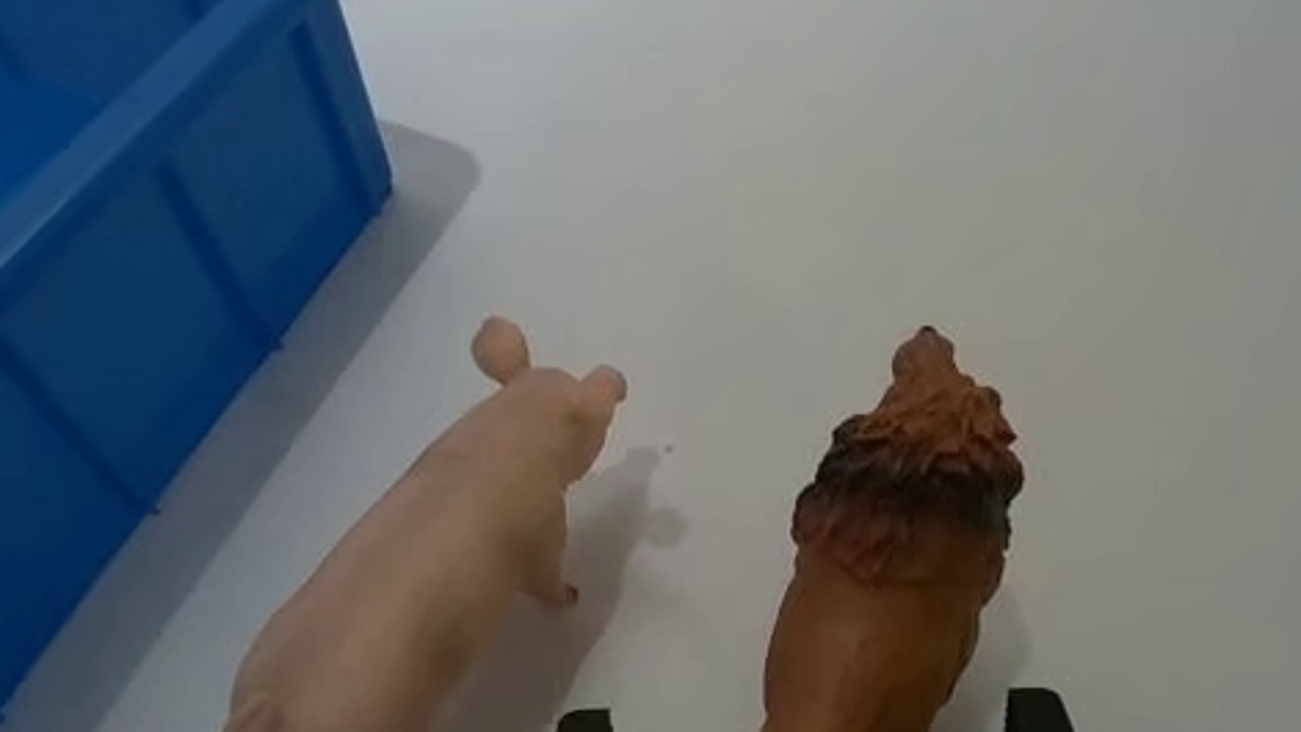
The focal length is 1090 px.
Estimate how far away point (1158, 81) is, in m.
0.315
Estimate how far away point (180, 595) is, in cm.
21.3
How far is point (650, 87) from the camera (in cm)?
30.8
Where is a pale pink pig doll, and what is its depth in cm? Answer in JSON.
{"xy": [352, 667], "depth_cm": 15.6}
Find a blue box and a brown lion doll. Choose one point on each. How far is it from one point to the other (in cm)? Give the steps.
Blue box: pixel (142, 153), depth ≈ 19.0 cm
Brown lion doll: pixel (904, 526), depth ≈ 16.8 cm
Gap across the image ≈ 14.6 cm
Depth gap = 19.0 - 16.8 = 2.2 cm
Distance = √(gap across the image² + depth gap²) = √(14.6² + 2.2²) = 14.8 cm
